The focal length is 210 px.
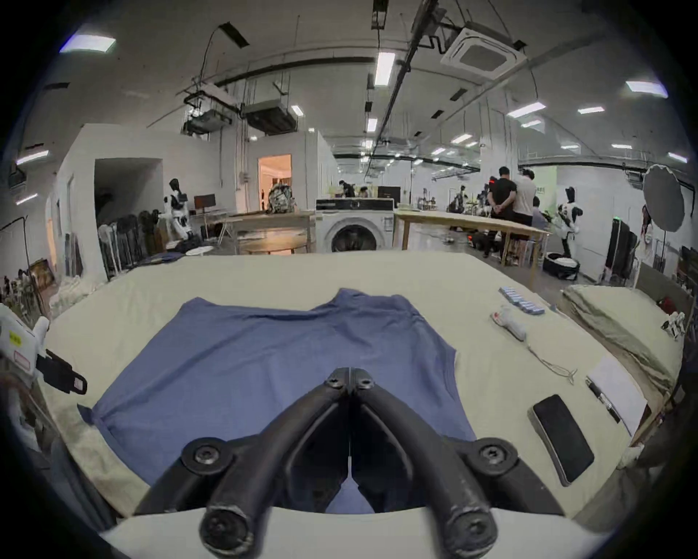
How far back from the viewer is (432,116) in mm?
7041

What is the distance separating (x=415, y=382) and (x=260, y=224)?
5.581 ft

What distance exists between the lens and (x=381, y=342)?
406 millimetres

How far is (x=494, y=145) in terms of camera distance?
437.3cm

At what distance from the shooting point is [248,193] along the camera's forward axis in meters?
5.909

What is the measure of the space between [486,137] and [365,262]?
7.074 meters

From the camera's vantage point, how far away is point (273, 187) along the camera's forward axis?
166.8cm

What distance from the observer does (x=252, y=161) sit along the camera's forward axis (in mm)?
5559

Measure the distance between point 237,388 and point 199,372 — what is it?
97 mm

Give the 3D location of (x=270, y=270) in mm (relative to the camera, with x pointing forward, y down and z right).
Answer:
(827, -39, -329)

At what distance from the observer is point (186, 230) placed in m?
3.035

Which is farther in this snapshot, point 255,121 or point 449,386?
point 255,121

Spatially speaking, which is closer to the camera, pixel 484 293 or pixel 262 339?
pixel 262 339

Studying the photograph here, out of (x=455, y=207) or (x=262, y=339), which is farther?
(x=455, y=207)

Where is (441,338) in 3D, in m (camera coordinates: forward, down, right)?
(0.382, 0.120, 0.188)

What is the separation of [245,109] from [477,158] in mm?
8807

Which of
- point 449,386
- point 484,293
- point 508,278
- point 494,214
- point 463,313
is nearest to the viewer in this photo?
point 449,386

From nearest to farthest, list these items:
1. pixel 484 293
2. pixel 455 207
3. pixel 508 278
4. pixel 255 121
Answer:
pixel 484 293
pixel 508 278
pixel 255 121
pixel 455 207

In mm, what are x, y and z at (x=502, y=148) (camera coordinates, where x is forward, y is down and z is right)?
(4333, -4019, 4737)

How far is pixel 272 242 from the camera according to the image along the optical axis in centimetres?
197.4

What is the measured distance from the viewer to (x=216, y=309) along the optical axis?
50.0 centimetres

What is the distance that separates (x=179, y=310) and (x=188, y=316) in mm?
59

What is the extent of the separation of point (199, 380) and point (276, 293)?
0.366 m
